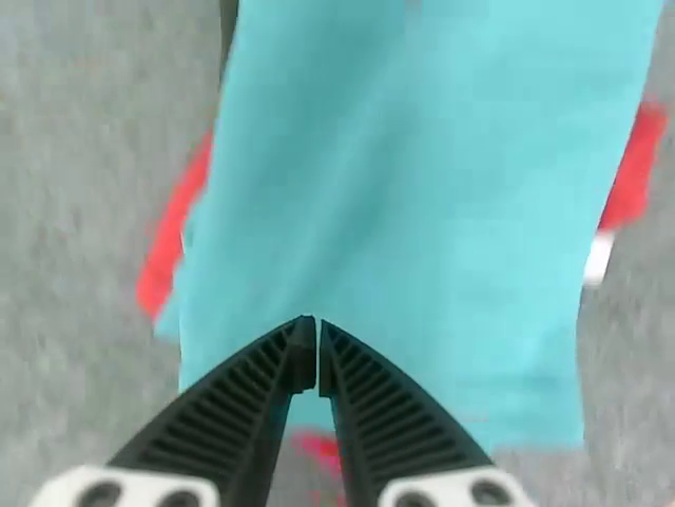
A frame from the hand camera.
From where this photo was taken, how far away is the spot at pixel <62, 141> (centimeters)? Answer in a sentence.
Along the camera's viewing axis, the spot at pixel <62, 141> is 24.6cm out.
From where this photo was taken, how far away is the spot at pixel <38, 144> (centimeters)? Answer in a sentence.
Along the camera's viewing axis, the spot at pixel <38, 144> is 24.7cm out.
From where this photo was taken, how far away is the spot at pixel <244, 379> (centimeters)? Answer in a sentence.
Along the camera's viewing axis, the spot at pixel <244, 379> is 10.3cm out.
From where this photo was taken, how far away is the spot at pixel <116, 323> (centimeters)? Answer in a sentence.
Along the camera's viewing axis, the spot at pixel <116, 323> is 24.9cm out.
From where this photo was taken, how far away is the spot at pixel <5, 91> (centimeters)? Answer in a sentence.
Along the camera's viewing axis, the spot at pixel <5, 91> is 24.6cm out.
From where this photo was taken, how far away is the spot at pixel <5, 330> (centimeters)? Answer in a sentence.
Along the camera's viewing axis, the spot at pixel <5, 330> is 25.2cm out.
